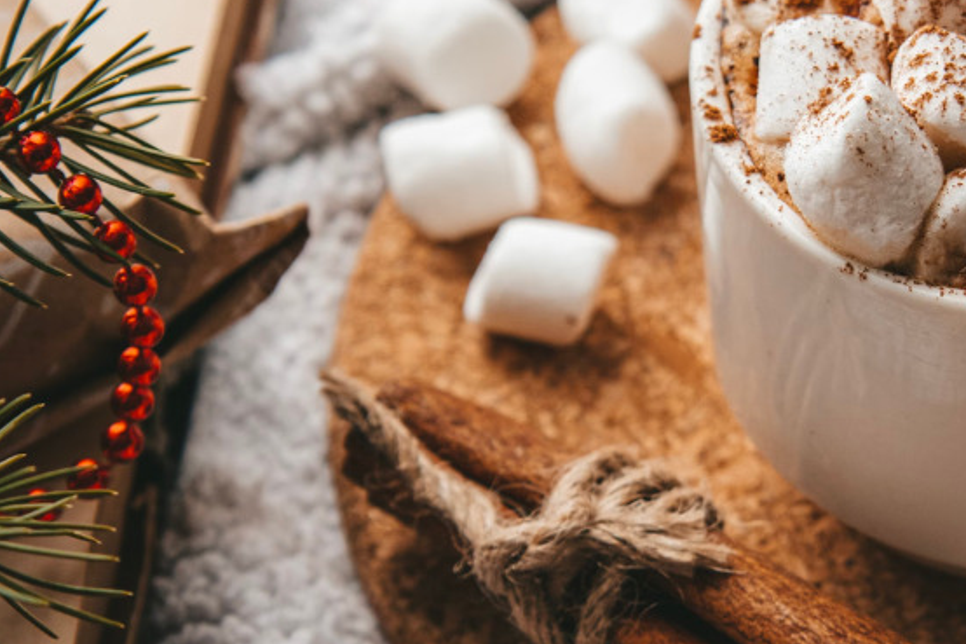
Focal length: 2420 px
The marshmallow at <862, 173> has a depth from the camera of 29.0 cm.
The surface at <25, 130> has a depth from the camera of 29.5 cm.
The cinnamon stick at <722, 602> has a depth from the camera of 32.8 cm.
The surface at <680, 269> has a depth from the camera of 39.7 cm.
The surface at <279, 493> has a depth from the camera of 37.4 cm.
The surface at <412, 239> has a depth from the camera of 40.5 cm.
